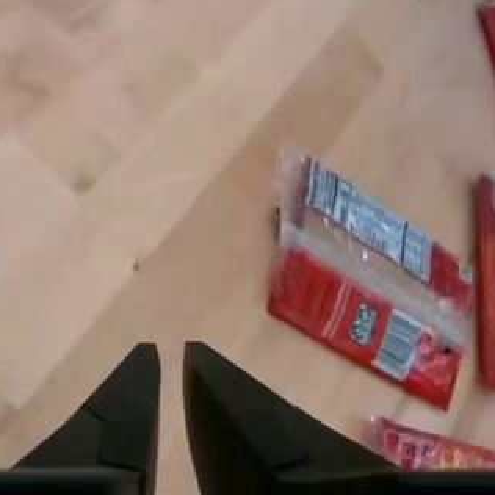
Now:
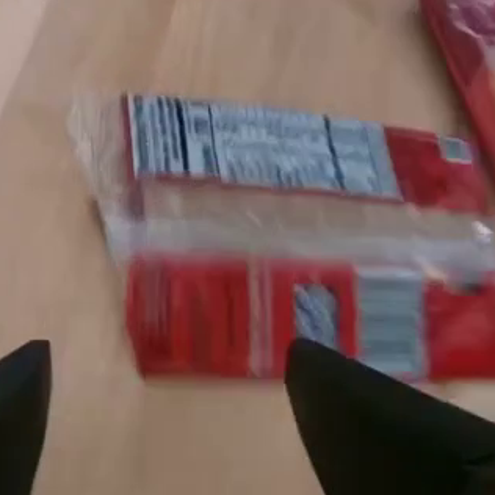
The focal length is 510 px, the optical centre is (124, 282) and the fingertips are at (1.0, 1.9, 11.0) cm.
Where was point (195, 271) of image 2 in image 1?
[316, 270]
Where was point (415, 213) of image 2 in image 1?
[433, 295]
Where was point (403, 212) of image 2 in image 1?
[428, 291]
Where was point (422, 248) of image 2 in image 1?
[429, 315]
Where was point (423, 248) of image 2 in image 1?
[430, 315]
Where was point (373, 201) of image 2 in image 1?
[415, 278]
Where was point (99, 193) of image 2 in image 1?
[283, 206]
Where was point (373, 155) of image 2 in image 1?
[423, 254]
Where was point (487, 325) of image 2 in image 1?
[445, 373]
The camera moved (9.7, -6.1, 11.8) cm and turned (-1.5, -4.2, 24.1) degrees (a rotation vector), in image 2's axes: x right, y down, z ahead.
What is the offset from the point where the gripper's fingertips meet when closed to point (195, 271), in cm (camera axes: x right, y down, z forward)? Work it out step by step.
Match in image 1: (316, 270)
Lens distortion: small
With the camera's turn undone = (316, 270) rotated by (1.5, 4.2, -24.1) degrees = (334, 169)
Parallax in x = 334 − 195 = 139 px
Pixels from centre = 334 − 124 = 210 px
Depth = (focal length × move right − pixels from centre × move ahead) / parallax = (510 × 9.7 − 210 × 11.8) / 139 = (4947 − 2478) / 139 = 2469 / 139 = 17.8 cm
Right of the camera = (x − centre x) × depth / focal length = (195 − 124) × 17.8 / 510 = 2.5 cm
Down from the camera = (y − centre y) × depth / focal length = (271 − 282) × 17.8 / 510 = -0.4 cm
From the fingertips = (right, down, depth) − fingertips = (2.5, -0.4, 17.8) − (1.0, 1.9, 11.0) = (1.5, -2.3, 6.8) cm
If I closed now, would that point be between the fingertips? no
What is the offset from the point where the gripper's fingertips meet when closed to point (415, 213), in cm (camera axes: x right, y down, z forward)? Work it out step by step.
Match in image 1: (433, 295)
Lens distortion: small
With the camera's turn undone = (433, 295) rotated by (1.5, 4.2, -24.1) degrees = (461, 140)
Parallax in y = 140 − 213 = -73 px
Pixels from centre = 140 − 282 = -142 px
Depth = (focal length × move down − pixels from centre × move ahead) / parallax = (510 × (-6.1) − (-142) × 11.8) / (-73) = (-3111 − (-1675.6)) / (-73) = -1435.4 / (-73) = 19.7 cm
Right of the camera = (x − centre x) × depth / focal length = (415 − 124) × 19.7 / 510 = 11.2 cm
Down from the camera = (y − centre y) × depth / focal length = (213 − 282) × 19.7 / 510 = -2.7 cm
From the fingertips = (right, down, depth) − fingertips = (11.2, -2.7, 19.7) − (1.0, 1.9, 11.0) = (10.2, -4.6, 8.7) cm
If I closed now, would that point be between the fingertips? no
